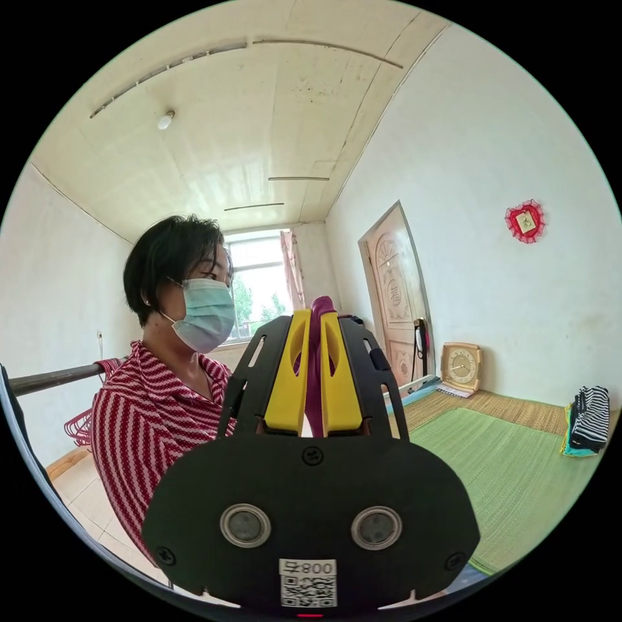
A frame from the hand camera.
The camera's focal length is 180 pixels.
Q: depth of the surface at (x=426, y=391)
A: 119.6 centimetres
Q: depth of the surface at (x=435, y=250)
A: 117.7 centimetres
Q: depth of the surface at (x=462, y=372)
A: 101.5 centimetres
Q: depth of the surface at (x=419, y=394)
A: 118.3 centimetres
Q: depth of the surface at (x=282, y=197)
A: 234.2 centimetres
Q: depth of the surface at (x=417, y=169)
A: 105.0 centimetres
